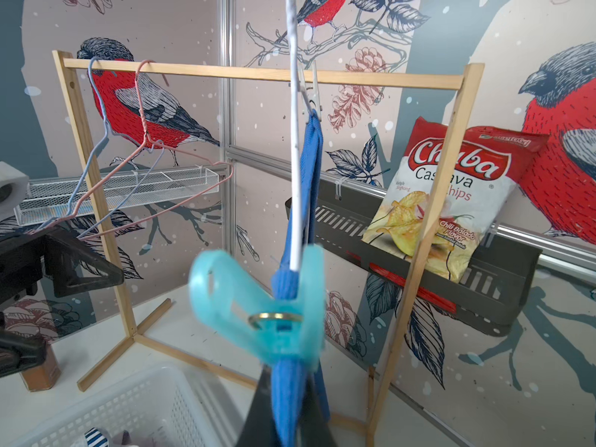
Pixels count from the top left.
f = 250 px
Give me the depth of point 370,288. -> about 666 mm
Roughly how far is point 228,193 from point 421,156 in the actual scene? -> about 648 mm
How much more depth does point 228,193 have than point 361,388? -> about 289 mm
depth check: point 421,156 beyond point 416,369? Write 1 for yes and 0 for no. -> 0
Compare the depth of point 288,372 and point 536,416. Which is farther? -> point 536,416
